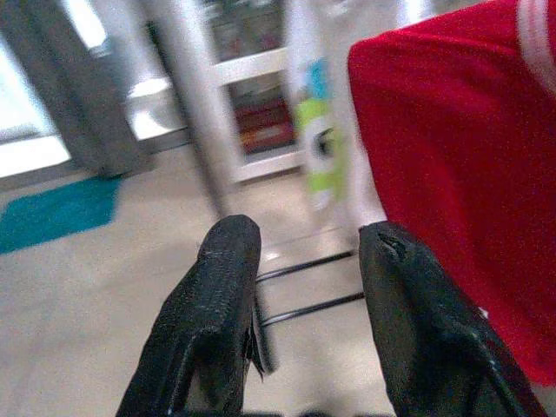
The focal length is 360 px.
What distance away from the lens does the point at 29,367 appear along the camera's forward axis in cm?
92.1

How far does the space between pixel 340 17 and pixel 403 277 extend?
565 mm

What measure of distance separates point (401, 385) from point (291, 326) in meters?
0.87

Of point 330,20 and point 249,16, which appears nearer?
point 330,20

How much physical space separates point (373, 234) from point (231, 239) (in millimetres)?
34

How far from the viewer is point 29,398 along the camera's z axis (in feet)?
2.85

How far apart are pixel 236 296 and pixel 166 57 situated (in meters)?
0.52

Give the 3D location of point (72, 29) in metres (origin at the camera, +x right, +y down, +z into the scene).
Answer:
(-0.628, -0.544, 1.056)

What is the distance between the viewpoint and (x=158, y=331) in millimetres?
61

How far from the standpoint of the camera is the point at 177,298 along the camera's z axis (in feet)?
0.22

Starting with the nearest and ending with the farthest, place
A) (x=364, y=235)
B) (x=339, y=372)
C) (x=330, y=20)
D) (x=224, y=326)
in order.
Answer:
1. (x=224, y=326)
2. (x=364, y=235)
3. (x=330, y=20)
4. (x=339, y=372)

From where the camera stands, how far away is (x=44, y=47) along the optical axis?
3.457ft

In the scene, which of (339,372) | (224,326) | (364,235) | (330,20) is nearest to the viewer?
(224,326)

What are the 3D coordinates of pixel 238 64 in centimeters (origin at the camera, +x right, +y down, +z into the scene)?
(-12.2, -41.4, 100.8)

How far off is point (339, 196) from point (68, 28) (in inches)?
37.62

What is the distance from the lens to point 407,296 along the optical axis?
68 mm

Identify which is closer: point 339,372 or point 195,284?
point 195,284

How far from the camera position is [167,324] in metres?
0.06

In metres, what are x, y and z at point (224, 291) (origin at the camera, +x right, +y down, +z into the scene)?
(-0.011, 0.015, 0.066)

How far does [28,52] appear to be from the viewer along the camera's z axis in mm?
1039

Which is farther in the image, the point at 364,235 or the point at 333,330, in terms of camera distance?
the point at 333,330

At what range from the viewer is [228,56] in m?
1.02
